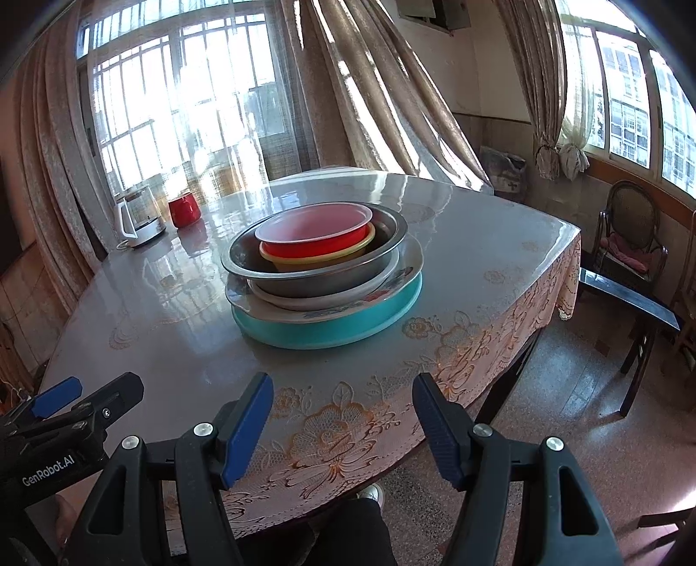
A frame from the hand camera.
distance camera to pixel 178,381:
8.0 inches
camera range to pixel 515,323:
10.4 inches
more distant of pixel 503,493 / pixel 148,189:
Pixel 148,189
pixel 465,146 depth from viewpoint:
48.0 inches
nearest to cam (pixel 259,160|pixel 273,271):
Pixel 273,271
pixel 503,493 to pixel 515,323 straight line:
10.8 inches
